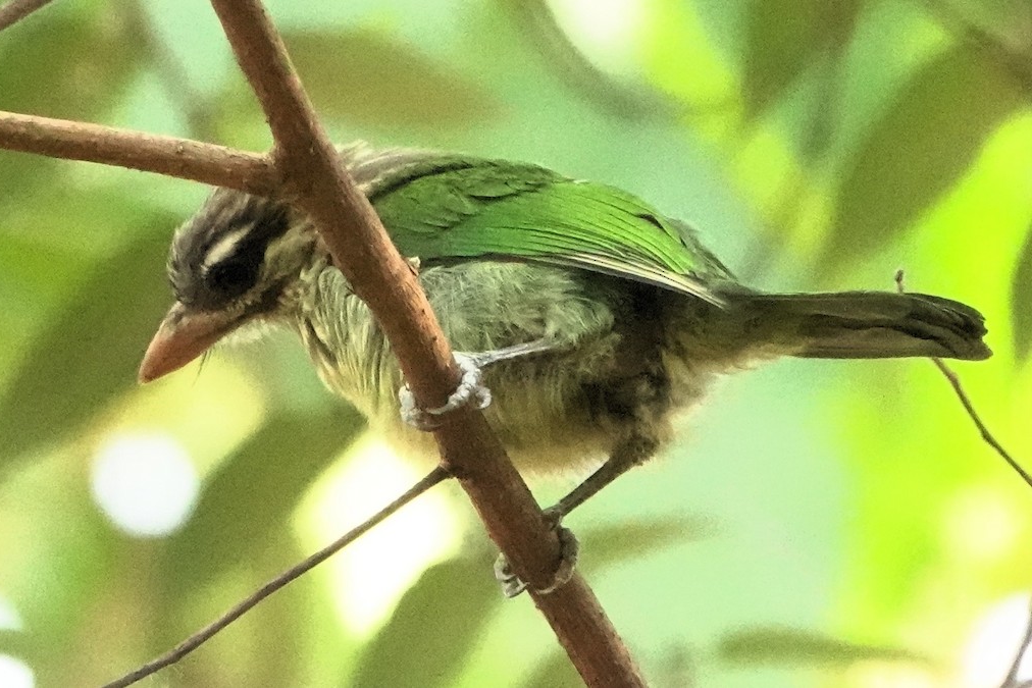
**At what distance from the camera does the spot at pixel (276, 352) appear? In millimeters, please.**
421 mm

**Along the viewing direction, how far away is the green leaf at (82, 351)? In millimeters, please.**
406 mm

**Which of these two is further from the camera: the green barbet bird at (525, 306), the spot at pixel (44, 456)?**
the spot at pixel (44, 456)

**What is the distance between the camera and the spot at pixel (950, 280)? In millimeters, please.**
409 mm

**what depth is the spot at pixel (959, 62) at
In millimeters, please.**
396 mm

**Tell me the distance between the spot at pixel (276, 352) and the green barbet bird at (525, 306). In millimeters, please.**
122 mm

